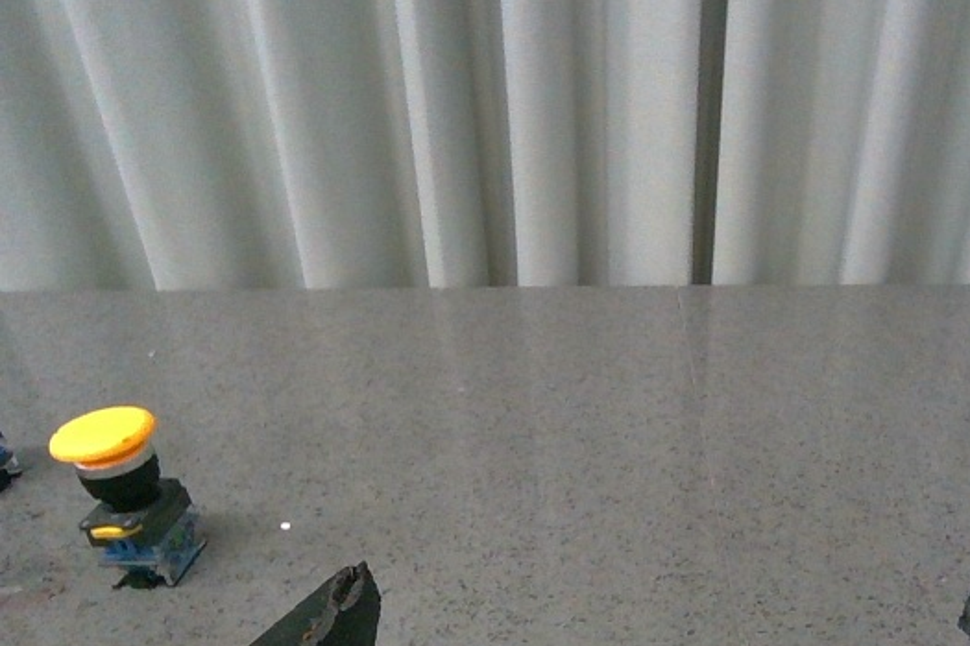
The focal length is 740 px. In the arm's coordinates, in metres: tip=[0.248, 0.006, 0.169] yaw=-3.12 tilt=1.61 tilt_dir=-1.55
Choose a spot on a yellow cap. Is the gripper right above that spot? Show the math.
Yellow cap: at (108, 436)
Going straight down, the gripper lands: below the picture
Offset right in the picture ≈ -0.204 m
Offset up in the picture ≈ 0.176 m
Picture right, in the arm's axes = (cos(yaw), sin(yaw)) = (cos(-3.12), sin(-3.12)) = (-1.000, -0.022)
Picture up, in the arm's axes = (-sin(yaw), cos(yaw)) = (0.022, -1.000)
Move = offset right * picture right + offset up * picture up = -0.204 * (-1.000, -0.022) + 0.176 * (0.022, -1.000) = (0.208, -0.172) m
Target = tip + move = (0.248, 0.006) + (0.208, -0.172) = (0.456, -0.166) m
Length of the move = sqrt(0.208^2 + (-0.172)^2) = 0.270 m
Lined up (within 0.02 m)? 0.270 >= 0.02, so no
